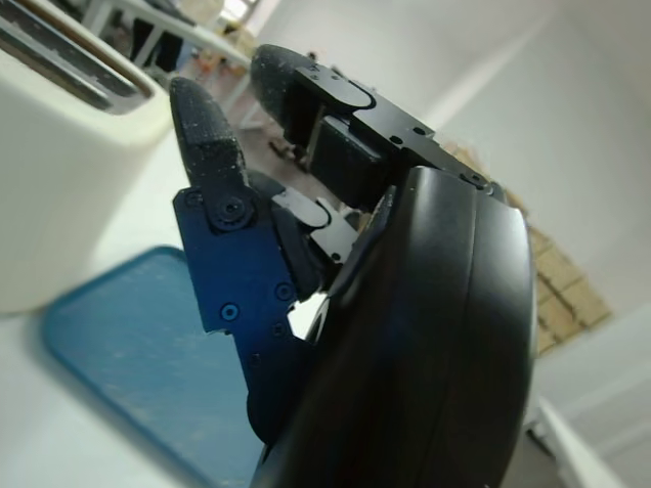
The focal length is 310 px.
The spot at (x=537, y=166) lies at roughly 2.97 m from the camera.
From the viewpoint of this photo, the spot at (x=584, y=118) is 2.82 m away.
The Euclidean distance from the spot at (x=584, y=118) to the spot at (x=95, y=131) measures 3.81 m.
The distance from the camera to the spot at (x=95, y=131) comes out to 0.14 m.
The front-to-back separation from the spot at (x=201, y=150) back to the spot at (x=313, y=16) is 3.40 m.
The distance between the lens and the spot at (x=423, y=68) is 3.26 m.
The estimated depth of the spot at (x=634, y=44) from the camera is 2.47 m.
